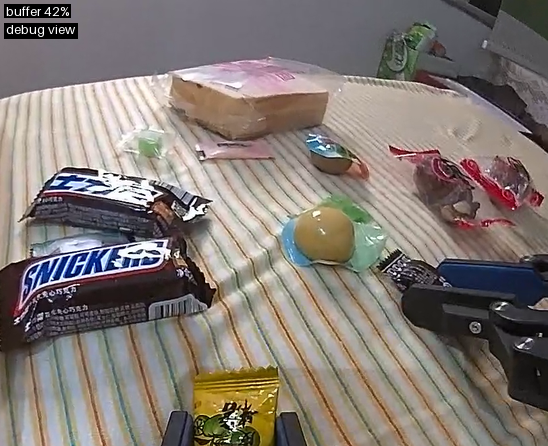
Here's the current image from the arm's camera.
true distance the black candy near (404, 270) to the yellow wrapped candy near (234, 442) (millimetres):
118
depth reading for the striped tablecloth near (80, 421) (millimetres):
105
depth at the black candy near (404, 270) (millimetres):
187
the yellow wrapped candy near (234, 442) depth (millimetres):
103
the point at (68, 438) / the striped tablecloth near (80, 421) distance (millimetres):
7
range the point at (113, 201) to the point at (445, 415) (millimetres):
160
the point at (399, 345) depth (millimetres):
157
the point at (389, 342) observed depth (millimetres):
158
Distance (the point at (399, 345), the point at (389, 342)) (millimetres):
4
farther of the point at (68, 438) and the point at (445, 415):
point at (445, 415)
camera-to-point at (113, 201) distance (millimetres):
170
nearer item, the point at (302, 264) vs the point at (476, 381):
point at (476, 381)
